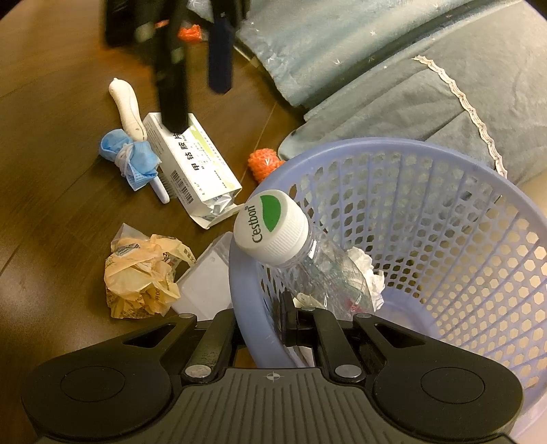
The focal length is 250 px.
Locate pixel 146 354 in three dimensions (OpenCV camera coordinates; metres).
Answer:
(-0.027, 0.025, 0.068)

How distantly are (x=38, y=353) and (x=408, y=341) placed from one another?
0.176 meters

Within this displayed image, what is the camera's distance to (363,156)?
154mm

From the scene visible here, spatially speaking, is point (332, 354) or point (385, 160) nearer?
point (332, 354)

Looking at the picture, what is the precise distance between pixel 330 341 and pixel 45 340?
149mm

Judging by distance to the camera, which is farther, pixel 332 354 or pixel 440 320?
pixel 440 320

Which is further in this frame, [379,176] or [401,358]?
[379,176]

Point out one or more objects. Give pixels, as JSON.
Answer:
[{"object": "orange wrapper", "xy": [190, 32]}, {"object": "lilac mesh basket", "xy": [444, 212]}, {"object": "white twisted tissue", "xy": [126, 107]}, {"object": "clear plastic box", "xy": [204, 283]}]

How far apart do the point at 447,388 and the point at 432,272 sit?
201 mm

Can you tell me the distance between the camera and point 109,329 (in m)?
0.154

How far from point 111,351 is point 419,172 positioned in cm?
20.9

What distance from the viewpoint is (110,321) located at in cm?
15.8

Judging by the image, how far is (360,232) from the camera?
0.201 metres

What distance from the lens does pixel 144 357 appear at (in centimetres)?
6.6

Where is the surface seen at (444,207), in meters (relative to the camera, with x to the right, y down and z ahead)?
(0.159, -0.044, 0.164)

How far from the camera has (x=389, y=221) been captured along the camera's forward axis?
19.1 cm

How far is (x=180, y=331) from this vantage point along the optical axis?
85mm

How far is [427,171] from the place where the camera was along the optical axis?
0.505 feet
